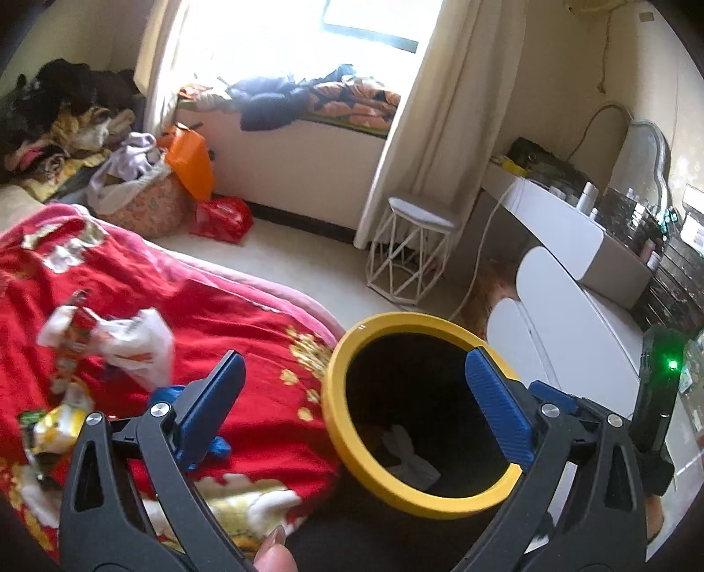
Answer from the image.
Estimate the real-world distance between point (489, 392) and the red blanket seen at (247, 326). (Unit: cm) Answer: Just about 27.0 centimeters.
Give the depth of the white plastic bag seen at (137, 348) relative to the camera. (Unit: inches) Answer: That's 6.5 inches.
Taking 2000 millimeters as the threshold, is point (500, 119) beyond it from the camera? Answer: No
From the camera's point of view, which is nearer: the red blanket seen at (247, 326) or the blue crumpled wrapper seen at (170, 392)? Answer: It's the blue crumpled wrapper.
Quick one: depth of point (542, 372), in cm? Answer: Close to 50.1 centimeters.
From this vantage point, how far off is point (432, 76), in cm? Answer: The camera is 88.9 centimeters from point (432, 76).
